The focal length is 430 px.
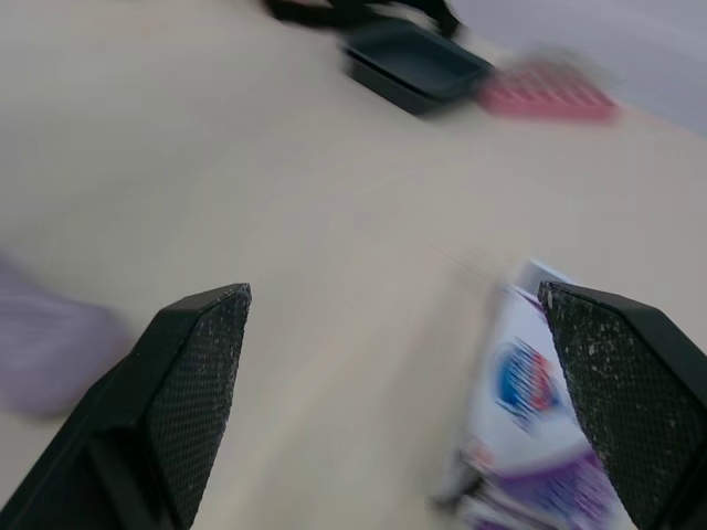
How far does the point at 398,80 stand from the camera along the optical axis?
37.8cm

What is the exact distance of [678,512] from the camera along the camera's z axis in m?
0.061

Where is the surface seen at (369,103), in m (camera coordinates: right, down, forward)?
(0.012, -0.152, 0.405)

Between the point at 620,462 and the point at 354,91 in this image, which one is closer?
the point at 620,462

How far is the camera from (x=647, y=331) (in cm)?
6.9

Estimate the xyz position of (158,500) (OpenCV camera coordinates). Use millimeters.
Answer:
(-29, 35, 62)

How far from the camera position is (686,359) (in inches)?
2.49

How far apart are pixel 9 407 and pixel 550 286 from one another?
18.5 centimetres

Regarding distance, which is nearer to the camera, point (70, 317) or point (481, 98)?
point (70, 317)

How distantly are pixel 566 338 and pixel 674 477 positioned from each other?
0.034 meters

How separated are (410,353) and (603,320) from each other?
14.1cm

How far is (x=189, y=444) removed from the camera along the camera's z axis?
67 mm

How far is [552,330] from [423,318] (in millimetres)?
133

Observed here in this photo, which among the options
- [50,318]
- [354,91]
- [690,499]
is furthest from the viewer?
[354,91]

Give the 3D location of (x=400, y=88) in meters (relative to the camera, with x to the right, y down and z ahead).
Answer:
(0.039, -0.154, 0.379)

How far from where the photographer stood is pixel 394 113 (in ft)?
1.333

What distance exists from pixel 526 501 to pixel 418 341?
0.088 meters

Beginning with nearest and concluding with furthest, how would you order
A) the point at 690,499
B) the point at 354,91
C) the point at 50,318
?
the point at 690,499
the point at 50,318
the point at 354,91

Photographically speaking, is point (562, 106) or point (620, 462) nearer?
point (620, 462)

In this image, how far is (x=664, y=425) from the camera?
0.062 meters

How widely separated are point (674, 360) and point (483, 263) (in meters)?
0.212

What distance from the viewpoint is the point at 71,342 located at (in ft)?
0.524

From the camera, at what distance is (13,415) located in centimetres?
15.4
